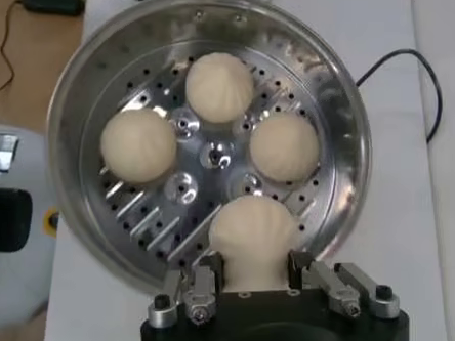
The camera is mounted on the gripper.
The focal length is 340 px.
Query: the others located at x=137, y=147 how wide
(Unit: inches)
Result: 2.9in.
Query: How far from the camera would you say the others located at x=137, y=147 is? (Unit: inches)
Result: 12.7in.
